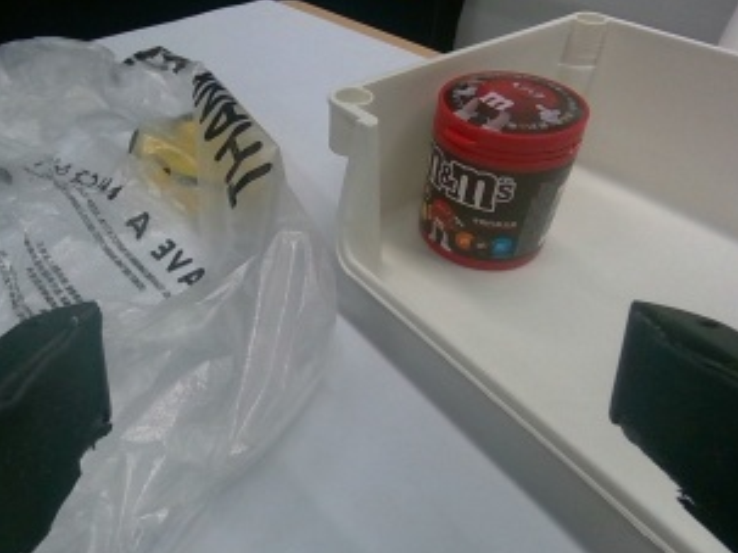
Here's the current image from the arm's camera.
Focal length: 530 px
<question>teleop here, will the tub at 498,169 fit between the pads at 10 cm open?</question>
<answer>Yes</answer>
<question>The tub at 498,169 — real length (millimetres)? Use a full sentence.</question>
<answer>Taking its longest dimension, the tub at 498,169 measures about 92 mm.</answer>
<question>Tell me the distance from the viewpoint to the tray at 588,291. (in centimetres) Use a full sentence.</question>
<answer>From the lens, the tray at 588,291 is about 25.3 cm away.</answer>
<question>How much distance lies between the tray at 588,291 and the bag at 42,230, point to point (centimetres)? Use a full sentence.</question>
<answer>The real-world distance between the tray at 588,291 and the bag at 42,230 is approximately 27.2 cm.</answer>
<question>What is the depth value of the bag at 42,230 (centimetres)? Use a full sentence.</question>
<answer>The bag at 42,230 has a depth from the camera of 27.0 cm.</answer>
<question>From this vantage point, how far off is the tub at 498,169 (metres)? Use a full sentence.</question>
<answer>From the lens, the tub at 498,169 is about 0.221 m away.</answer>
